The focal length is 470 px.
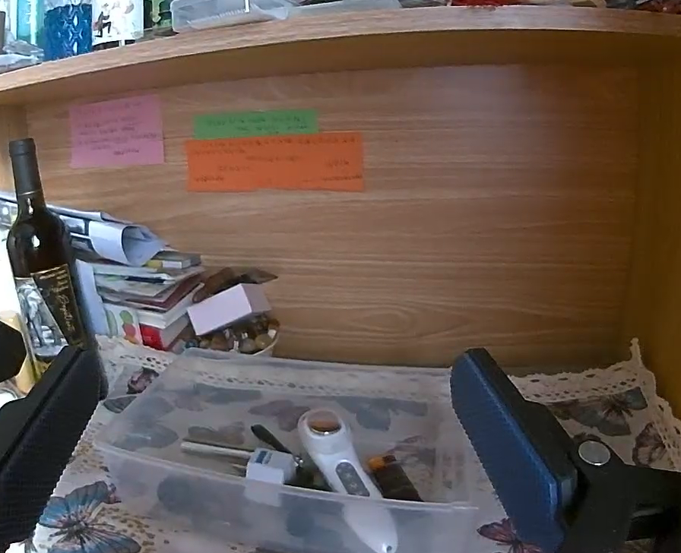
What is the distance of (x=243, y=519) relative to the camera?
27.3 centimetres

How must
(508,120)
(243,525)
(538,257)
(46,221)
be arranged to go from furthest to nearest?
(538,257) > (508,120) > (46,221) > (243,525)

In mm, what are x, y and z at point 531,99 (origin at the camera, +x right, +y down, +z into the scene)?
(201, -174, 429)

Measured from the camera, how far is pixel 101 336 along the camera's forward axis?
455mm

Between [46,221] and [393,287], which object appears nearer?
[46,221]

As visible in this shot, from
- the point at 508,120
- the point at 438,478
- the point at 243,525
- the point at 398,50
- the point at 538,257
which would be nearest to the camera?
the point at 243,525

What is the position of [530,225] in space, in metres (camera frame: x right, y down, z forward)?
(0.205, -0.050, 0.473)

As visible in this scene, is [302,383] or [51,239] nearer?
[51,239]

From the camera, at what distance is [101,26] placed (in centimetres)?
29.4

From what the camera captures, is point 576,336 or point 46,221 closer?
point 46,221

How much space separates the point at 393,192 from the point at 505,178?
0.121m

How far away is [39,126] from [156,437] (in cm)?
44.9

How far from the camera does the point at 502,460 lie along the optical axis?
87 mm

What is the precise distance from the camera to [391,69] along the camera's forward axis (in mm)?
443

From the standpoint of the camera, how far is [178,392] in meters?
0.463

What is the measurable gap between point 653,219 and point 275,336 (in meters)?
0.422

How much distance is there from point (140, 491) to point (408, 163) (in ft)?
1.282

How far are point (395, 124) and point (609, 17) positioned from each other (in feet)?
0.885

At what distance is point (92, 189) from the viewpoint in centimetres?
54.2

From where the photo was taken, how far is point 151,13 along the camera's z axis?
0.314m

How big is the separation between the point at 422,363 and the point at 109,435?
1.183 ft

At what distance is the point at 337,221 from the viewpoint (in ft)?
1.666

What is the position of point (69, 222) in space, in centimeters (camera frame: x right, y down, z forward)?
(-27.4, -5.2, 41.9)
